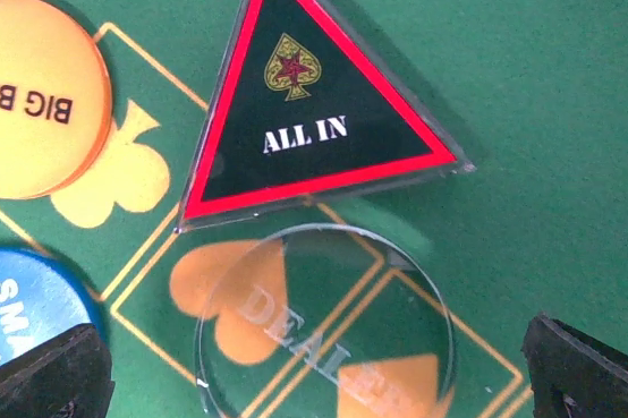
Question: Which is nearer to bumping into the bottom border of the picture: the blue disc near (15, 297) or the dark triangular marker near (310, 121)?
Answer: the blue disc

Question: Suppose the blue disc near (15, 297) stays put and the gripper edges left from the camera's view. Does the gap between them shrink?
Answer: yes

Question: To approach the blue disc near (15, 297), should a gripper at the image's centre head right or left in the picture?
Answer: left

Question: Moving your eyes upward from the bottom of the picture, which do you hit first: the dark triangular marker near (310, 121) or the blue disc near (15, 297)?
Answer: the blue disc

